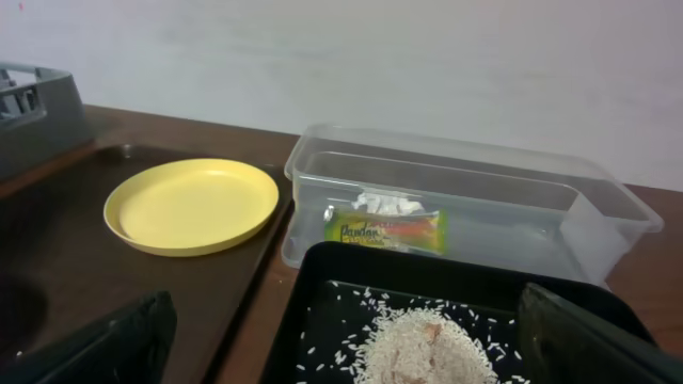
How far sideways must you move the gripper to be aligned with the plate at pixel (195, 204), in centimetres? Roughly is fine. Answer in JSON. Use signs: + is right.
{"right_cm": -17}
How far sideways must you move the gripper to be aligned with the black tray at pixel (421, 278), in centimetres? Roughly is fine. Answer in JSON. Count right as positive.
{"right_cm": 7}
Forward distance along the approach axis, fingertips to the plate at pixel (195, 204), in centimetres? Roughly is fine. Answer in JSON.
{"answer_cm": 29}
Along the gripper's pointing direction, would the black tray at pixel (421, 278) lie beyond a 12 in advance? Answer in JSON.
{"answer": false}
